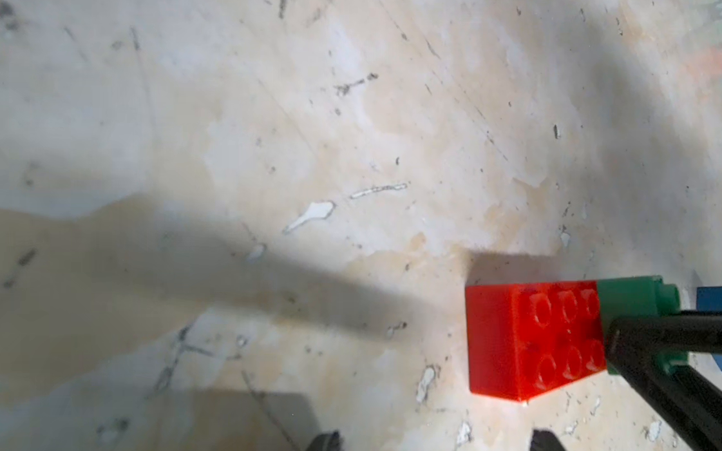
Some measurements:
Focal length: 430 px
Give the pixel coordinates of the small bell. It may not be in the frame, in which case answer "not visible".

not visible

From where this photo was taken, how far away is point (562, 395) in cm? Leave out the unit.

16.3

